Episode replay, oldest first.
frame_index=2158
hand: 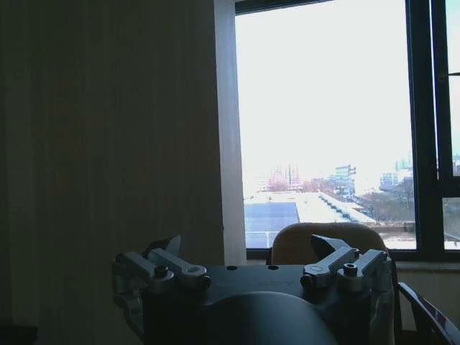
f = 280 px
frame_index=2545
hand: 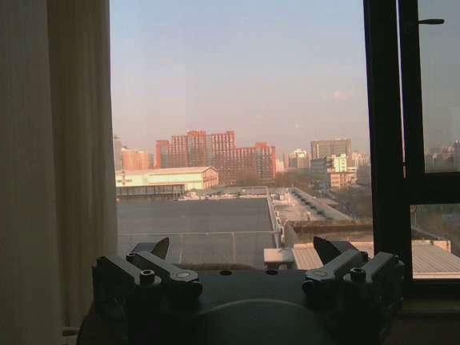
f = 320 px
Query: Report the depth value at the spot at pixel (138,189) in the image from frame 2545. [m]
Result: 1.41 m
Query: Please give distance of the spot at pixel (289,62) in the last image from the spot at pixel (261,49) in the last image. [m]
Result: 0.13 m
